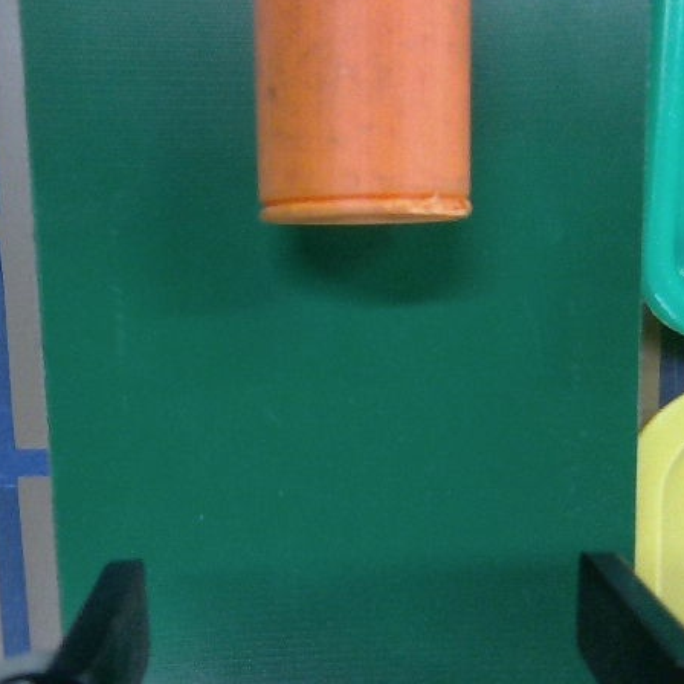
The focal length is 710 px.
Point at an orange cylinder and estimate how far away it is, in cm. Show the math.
Location: (361, 31)
Opposite edges: (257, 87), (469, 87)
Size in the image = 469 - 257 = 212 px
True size ≈ 4.4 cm
Depth = focal length * true size / size in the image = 710 * 4.4 / 212 = 14.7 cm
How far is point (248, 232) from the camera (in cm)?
17.4
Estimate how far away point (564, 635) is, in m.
0.187
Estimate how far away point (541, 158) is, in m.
0.172
